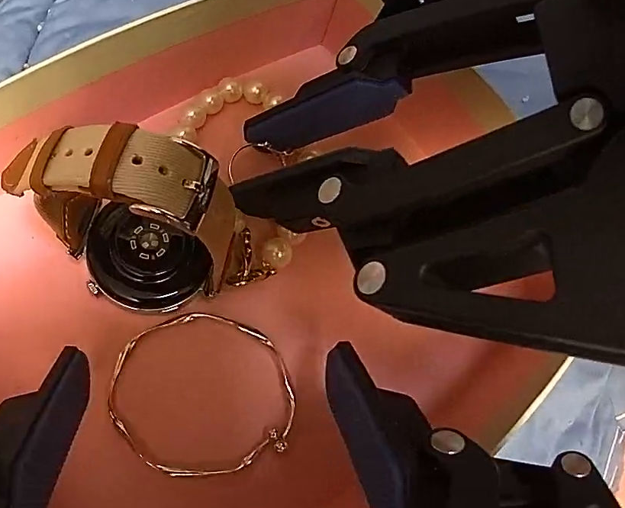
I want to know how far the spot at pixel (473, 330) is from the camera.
7.7 cm
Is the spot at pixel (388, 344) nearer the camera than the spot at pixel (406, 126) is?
yes
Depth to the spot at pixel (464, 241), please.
8.2 cm
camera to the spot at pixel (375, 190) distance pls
10.1 cm
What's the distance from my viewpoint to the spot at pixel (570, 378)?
16.9 cm
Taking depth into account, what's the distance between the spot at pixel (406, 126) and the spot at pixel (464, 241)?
11.2 cm
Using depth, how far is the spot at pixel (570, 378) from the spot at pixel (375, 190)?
13.4 cm
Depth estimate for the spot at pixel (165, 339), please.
13.3 cm
